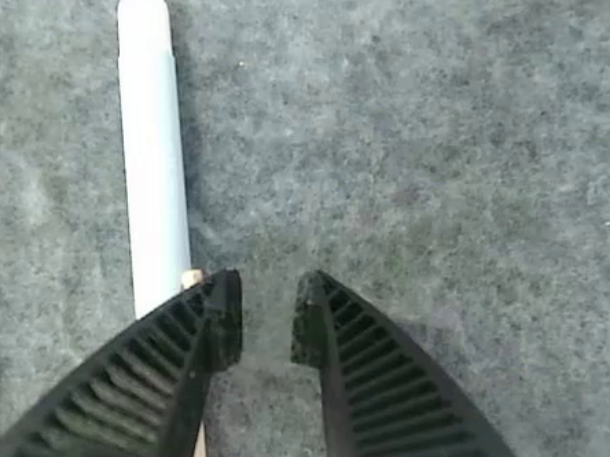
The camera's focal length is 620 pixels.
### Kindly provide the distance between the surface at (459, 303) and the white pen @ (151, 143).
3.0 inches

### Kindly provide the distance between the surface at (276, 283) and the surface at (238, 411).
1.1 inches

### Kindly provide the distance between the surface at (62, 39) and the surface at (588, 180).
4.9 inches

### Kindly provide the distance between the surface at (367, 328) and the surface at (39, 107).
3.4 inches

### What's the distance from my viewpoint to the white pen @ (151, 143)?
5.1 inches

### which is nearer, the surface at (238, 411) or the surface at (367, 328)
the surface at (367, 328)

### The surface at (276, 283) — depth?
5.4 inches

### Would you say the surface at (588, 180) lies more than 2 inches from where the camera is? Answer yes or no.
yes

